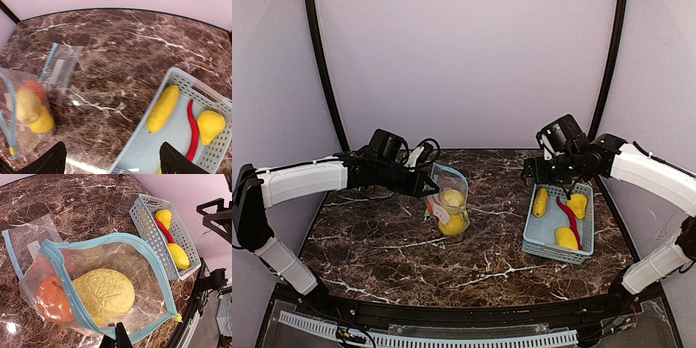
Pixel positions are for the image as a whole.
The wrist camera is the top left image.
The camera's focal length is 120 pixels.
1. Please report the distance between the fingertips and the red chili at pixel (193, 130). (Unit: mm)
257
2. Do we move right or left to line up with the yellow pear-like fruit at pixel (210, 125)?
right
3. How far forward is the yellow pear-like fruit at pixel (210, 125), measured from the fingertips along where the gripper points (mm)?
90
